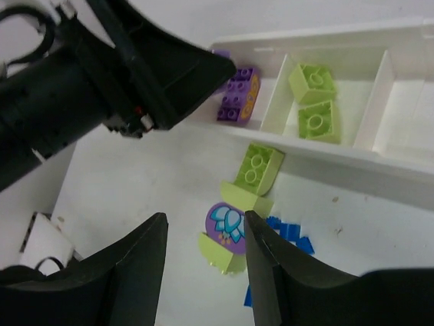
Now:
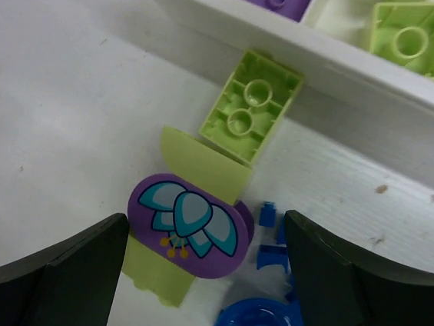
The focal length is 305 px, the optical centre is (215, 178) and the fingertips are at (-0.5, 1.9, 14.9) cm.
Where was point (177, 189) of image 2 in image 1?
[226, 209]
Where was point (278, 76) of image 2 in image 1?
[264, 151]
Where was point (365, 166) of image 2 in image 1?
[324, 188]
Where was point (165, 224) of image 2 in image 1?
[220, 227]
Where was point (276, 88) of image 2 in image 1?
[264, 156]
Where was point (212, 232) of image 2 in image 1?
[240, 229]
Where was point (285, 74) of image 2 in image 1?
[266, 149]
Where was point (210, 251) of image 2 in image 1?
[240, 239]
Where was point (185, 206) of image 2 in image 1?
[229, 217]
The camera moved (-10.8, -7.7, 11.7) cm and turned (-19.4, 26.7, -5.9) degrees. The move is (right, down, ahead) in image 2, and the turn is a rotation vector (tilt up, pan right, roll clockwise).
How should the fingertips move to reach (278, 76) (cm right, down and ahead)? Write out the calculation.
Same point in image 1: (264, 151)
Lens distortion: small
Corrected for the turn = (264, 151) rotated by (19.4, -26.7, 5.9) degrees = (124, 32)
Parallax in x = 124 - 278 = -154 px
Pixels from centre = 124 - 215 = -91 px
Depth = (focal length * move right - pixels from centre * move ahead) / parallax = (305 * (-10.8) - (-91) * 11.7) / (-154) = (-3294 - (-1064.7)) / (-154) = -2229.3 / (-154) = 14.5 cm
Right of the camera = (x - centre x) * depth / focal length = (278 - 215) * 14.5 / 305 = 3.0 cm
Down from the camera = (y - centre y) * depth / focal length = (76 - 178) * 14.5 / 305 = -4.8 cm
Offset = (right, down, depth) - fingertips = (3.0, -4.8, 14.5) - (-0.5, 1.9, 14.9) = (3.5, -6.7, -0.4) cm
Between the fingers? no
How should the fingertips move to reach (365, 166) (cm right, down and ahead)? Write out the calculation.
Same point in image 1: (324, 188)
Lens distortion: small
Corrected for the turn = (324, 188) rotated by (19.4, -26.7, 5.9) degrees = (182, 86)
Parallax in x = 182 - 365 = -183 px
Pixels from centre = 182 - 215 = -33 px
Depth = (focal length * move right - pixels from centre * move ahead) / parallax = (305 * (-10.8) - (-33) * 11.7) / (-183) = (-3294 - (-386.1)) / (-183) = -2907.9 / (-183) = 15.9 cm
Right of the camera = (x - centre x) * depth / focal length = (365 - 215) * 15.9 / 305 = 7.8 cm
Down from the camera = (y - centre y) * depth / focal length = (166 - 178) * 15.9 / 305 = -0.6 cm
Offset = (right, down, depth) - fingertips = (7.8, -0.6, 15.9) - (-0.5, 1.9, 14.9) = (8.3, -2.5, 1.0) cm
Between the fingers? no
